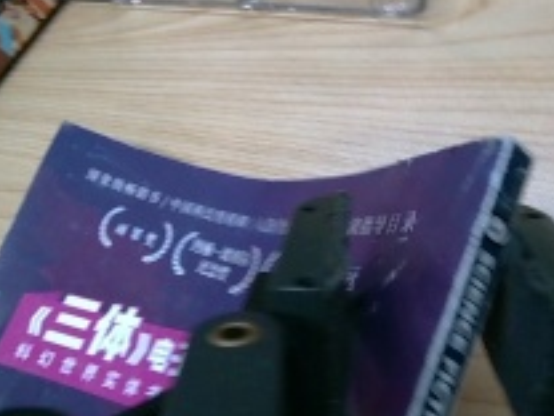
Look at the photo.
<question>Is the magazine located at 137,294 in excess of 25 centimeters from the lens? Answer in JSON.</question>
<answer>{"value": false}</answer>
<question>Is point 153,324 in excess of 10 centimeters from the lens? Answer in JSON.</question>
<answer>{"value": true}</answer>
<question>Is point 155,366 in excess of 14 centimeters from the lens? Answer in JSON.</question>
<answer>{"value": true}</answer>
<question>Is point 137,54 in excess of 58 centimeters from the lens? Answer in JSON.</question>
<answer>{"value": false}</answer>
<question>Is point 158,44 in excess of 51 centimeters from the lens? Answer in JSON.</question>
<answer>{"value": false}</answer>
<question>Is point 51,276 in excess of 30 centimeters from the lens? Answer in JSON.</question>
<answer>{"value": false}</answer>
